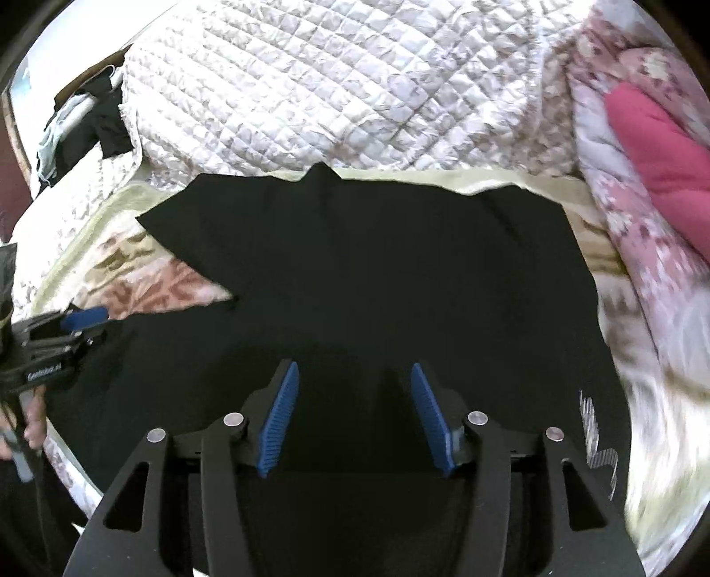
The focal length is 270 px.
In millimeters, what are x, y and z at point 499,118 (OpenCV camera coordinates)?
(212, -257, 290)

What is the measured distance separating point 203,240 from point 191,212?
82 millimetres

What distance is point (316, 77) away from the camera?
31.7cm

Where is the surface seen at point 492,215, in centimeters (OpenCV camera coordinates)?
(13.1, -7.7, 22.7)

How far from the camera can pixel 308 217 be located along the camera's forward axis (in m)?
0.262

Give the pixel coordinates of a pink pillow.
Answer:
(657, 164)

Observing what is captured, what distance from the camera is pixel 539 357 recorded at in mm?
132

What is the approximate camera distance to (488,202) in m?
0.239

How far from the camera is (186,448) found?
0.063 metres

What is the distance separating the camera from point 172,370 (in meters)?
0.181

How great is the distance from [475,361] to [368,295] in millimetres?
89

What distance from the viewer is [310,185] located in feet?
1.005

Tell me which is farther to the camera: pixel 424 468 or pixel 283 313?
pixel 283 313

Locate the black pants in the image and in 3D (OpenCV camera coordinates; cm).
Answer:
(377,275), at (1.9, -1.6, 20.8)

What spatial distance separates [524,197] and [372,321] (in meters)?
0.205

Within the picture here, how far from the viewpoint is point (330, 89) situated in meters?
0.322

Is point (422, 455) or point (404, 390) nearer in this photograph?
point (422, 455)

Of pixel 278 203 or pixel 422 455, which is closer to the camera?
pixel 422 455

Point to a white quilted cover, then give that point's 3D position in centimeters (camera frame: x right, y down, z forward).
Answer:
(337,89), at (-2.3, -30.8, 31.9)

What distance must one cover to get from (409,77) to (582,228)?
29.6 centimetres
